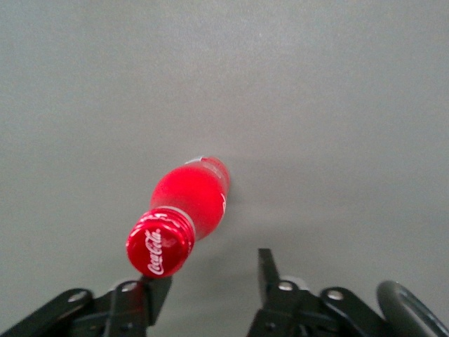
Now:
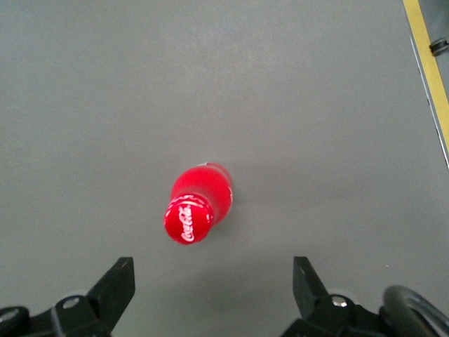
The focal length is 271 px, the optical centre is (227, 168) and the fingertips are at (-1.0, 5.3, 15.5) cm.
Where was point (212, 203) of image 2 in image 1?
[195, 220]
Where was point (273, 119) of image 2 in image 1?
[281, 111]
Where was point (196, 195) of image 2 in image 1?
[171, 213]
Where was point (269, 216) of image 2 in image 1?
[268, 219]
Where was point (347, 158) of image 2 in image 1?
[360, 159]
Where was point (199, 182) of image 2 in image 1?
[181, 191]
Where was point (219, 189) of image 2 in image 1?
[208, 197]
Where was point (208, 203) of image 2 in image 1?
[187, 222]
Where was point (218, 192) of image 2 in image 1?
[206, 202]
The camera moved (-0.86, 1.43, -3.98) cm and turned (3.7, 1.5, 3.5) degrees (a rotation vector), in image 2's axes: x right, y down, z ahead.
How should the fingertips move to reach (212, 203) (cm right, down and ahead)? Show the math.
Match in image 1: (195, 220)
Lens distortion: small
With the camera's turn undone = (195, 220) rotated by (-3.7, -1.5, -3.5) degrees = (191, 241)
Shift in y = 241 - 203 = 38 px
Pixels from centre = 241 - 168 = 73 px
Depth = (focal length * move down - pixels from centre * move ahead) / shift = (271 * 1.43 - 73 * (-3.98)) / 38 = (387.53 - (-290.54)) / 38 = 678.07 / 38 = 17.8 cm
Right of the camera = (x - centre x) * depth / focal length = (212 - 227) * 17.8 / 271 = -1.0 cm
Down from the camera = (y - centre y) * depth / focal length = (203 - 168) * 17.8 / 271 = 2.3 cm
Offset = (right, down, depth) - fingertips = (-1.0, 2.3, 17.8) - (-1.0, 5.3, 15.5) = (0.0, -3.0, 2.3) cm
Between the fingers? no
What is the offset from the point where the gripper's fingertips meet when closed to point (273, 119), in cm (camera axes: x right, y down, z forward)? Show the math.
Match in image 1: (281, 111)
Lens distortion: small
With the camera's turn undone = (281, 111) rotated by (-3.7, -1.5, -3.5) degrees = (270, 126)
Shift in y = 126 - 119 = 7 px, too small to triangulate
Depth by eye: about 33.3 cm
Right of the camera = (x - centre x) * depth / focal length = (273 - 227) * 33.3 / 271 = 5.7 cm
Down from the camera = (y - centre y) * depth / focal length = (119 - 168) * 33.3 / 271 = -6.0 cm
Offset = (right, down, depth) - fingertips = (5.7, -6.0, 33.3) - (-1.0, 5.3, 15.5) = (6.7, -11.3, 17.8) cm
Between the fingers? no
